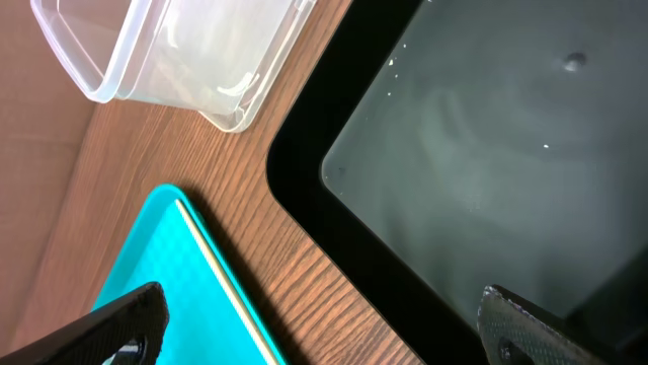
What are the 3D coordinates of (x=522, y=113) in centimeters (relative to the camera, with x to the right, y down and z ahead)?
(9.5, -3.2, 15.4)

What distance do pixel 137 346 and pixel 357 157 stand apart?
15.0cm

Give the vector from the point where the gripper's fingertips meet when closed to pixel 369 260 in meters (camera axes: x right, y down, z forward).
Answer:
(0.026, 0.008, 0.082)

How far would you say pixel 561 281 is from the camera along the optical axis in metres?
0.14

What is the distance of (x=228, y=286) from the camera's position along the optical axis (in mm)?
255

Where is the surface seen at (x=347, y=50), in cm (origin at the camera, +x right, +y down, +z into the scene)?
(1.4, -7.0, 17.6)

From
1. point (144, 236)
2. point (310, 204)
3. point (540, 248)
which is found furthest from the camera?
point (144, 236)

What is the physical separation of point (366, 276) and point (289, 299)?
8.6cm

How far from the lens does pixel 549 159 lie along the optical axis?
147 millimetres

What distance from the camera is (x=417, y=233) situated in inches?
7.11

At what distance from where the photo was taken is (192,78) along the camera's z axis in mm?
212

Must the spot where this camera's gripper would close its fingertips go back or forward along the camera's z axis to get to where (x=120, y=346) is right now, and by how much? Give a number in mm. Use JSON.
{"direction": "back", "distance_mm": 19}

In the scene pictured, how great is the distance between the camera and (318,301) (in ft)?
0.71

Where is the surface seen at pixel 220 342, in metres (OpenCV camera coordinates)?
(-0.082, 0.131, 0.266)

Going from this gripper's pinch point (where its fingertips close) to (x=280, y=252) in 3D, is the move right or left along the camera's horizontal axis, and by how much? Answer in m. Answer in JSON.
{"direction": "left", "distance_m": 0.029}

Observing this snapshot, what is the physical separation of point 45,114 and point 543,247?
540 millimetres

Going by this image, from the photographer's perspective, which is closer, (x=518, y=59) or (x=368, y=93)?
(x=518, y=59)

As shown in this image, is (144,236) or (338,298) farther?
(144,236)

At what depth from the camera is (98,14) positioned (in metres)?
0.28

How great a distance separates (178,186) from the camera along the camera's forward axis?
1.039 ft

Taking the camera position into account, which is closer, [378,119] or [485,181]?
[485,181]

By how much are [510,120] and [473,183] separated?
0.113 feet

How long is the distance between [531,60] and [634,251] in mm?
92

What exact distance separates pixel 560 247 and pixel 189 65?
0.22 meters

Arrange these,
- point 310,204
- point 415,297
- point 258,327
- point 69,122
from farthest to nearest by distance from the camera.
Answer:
point 69,122, point 258,327, point 310,204, point 415,297

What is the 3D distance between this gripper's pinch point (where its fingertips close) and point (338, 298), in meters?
0.12

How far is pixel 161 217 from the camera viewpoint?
32.3 centimetres
